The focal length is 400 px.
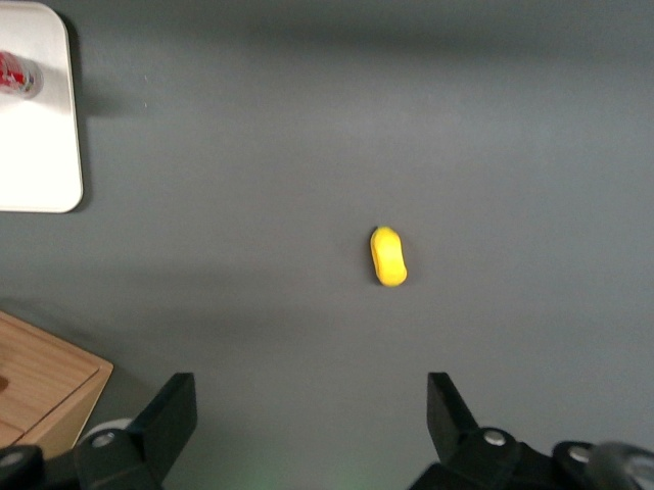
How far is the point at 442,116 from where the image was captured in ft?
1.816

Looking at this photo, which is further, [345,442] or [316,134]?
[345,442]

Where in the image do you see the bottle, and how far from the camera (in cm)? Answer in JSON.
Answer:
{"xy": [15, 74], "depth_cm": 48.1}

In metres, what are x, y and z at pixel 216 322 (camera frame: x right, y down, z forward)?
(-0.178, 0.118, 0.605)

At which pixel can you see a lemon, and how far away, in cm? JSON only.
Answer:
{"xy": [387, 256], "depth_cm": 54.0}

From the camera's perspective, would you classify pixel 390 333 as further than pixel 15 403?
Yes

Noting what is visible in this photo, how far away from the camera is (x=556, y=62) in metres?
0.544

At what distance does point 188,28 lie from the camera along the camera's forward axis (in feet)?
1.692

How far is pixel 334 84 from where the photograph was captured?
53.8cm

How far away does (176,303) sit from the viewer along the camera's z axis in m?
0.597

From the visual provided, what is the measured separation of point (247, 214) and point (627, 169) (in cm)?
56.7

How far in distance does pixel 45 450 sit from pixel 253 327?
0.296m

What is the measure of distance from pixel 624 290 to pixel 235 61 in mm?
685

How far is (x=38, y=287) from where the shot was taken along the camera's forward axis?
58.4 cm

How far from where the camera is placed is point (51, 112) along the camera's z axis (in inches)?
20.91

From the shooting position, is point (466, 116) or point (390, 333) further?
point (390, 333)

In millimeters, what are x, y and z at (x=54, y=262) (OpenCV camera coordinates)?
(-409, 26, 576)

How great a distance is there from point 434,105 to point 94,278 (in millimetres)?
556

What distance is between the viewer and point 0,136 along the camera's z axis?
535 mm
